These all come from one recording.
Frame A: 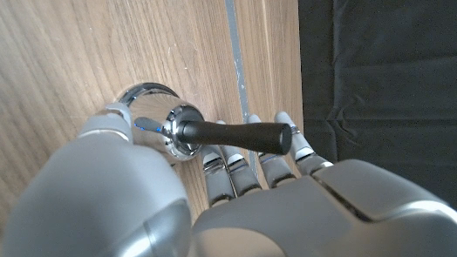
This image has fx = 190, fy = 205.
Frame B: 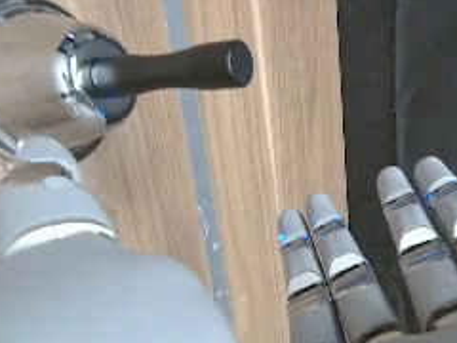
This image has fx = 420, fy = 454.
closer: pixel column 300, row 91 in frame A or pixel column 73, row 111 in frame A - Pixel column 73, row 111 in frame A.
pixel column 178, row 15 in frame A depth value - 196mm.
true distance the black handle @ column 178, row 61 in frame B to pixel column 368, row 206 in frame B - 420mm.
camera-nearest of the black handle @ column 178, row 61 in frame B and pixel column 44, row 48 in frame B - The black handle @ column 178, row 61 in frame B.
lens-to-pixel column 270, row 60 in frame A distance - 358mm.
